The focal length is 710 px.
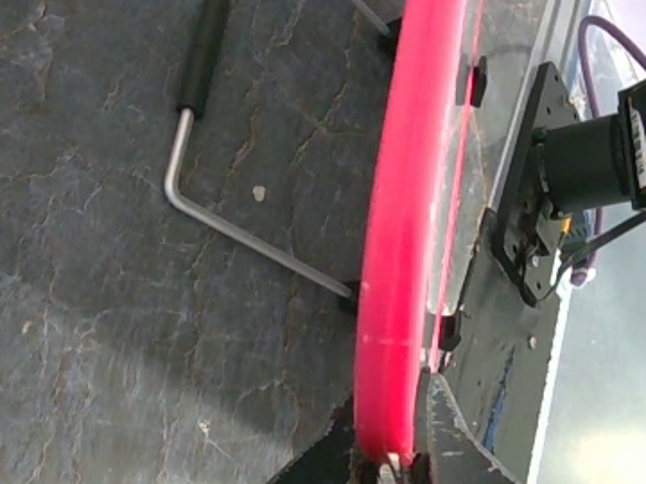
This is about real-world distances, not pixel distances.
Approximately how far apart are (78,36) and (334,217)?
134 millimetres

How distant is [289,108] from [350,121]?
0.143 ft

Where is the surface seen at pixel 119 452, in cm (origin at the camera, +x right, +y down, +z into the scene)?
(-6.6, 6.9, 23.3)

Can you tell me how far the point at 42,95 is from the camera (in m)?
0.24

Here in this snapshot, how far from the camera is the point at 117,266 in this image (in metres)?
0.24

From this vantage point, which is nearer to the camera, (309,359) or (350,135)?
(309,359)

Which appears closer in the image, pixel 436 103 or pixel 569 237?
pixel 436 103

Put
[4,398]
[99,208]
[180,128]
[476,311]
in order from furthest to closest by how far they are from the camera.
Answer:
[476,311], [180,128], [99,208], [4,398]

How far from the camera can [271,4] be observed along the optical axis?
32.7 centimetres

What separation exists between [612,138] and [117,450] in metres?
0.37

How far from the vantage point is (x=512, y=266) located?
0.45 metres

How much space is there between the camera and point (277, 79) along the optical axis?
0.32 m

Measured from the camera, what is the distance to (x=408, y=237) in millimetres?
68

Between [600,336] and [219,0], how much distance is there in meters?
0.43

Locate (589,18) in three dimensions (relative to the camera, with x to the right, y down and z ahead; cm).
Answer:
(25.3, -21.3, 65.9)

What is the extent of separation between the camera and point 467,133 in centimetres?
44.7

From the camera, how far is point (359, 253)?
13.64 inches

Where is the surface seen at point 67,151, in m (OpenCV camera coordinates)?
(-0.081, -0.029, 0.239)

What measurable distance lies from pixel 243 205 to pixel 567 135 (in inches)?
11.19

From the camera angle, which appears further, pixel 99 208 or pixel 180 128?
pixel 180 128

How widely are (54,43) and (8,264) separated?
2.96 inches

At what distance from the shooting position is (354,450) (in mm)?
100

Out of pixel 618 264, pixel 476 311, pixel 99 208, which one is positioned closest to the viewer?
pixel 99 208
